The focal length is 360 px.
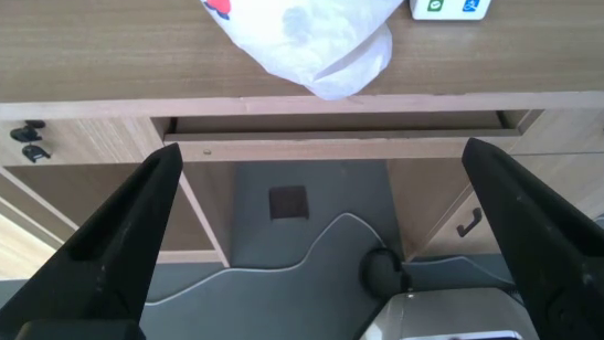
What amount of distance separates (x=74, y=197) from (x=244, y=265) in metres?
0.475

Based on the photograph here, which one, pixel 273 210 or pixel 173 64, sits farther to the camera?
pixel 273 210

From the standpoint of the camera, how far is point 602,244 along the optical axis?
0.085 m

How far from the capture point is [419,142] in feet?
1.724

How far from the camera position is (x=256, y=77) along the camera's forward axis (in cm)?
42.4

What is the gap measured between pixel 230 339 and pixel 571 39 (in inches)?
36.26

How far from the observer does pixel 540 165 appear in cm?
61.0

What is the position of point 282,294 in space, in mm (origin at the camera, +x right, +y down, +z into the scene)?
(-53, 341, 983)

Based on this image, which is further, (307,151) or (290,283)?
(290,283)

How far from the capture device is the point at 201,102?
407mm

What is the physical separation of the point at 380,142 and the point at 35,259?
87.2 centimetres

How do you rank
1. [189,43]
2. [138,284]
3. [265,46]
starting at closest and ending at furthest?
1. [138,284]
2. [265,46]
3. [189,43]

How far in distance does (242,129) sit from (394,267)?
2.291ft

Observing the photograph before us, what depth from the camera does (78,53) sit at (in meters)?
0.439

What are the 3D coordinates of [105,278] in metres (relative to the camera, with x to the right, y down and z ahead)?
(-0.042, 0.024, 0.076)

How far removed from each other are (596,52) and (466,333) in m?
0.549

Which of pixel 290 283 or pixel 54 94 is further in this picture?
pixel 290 283

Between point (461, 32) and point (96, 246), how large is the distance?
512 mm

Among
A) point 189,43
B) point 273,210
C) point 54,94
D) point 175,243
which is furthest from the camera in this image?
point 273,210

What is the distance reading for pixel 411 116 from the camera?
1.697 ft

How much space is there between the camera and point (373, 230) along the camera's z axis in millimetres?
1088

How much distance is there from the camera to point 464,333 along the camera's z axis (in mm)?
735

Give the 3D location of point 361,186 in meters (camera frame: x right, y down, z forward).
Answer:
(0.191, 0.054, 1.163)
